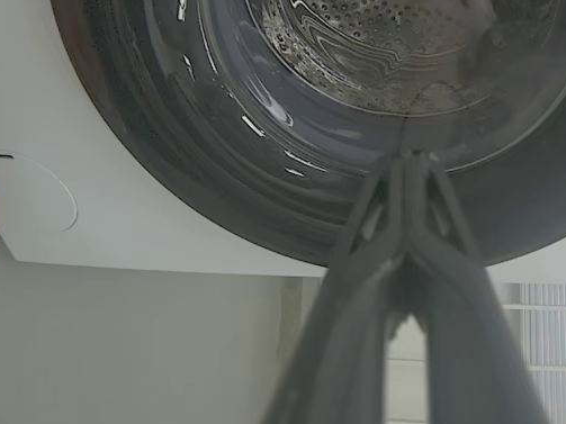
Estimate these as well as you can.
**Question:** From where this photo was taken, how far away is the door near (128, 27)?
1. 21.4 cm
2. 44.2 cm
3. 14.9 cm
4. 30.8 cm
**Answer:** 2

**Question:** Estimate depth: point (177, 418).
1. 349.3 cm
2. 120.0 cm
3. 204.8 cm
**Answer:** 2

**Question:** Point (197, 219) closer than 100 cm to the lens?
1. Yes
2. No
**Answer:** 1

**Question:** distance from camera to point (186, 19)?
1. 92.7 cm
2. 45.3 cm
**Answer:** 2

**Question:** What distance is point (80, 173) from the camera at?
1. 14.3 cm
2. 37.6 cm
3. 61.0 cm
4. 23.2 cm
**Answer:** 3

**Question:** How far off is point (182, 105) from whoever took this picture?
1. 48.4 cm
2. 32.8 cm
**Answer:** 1

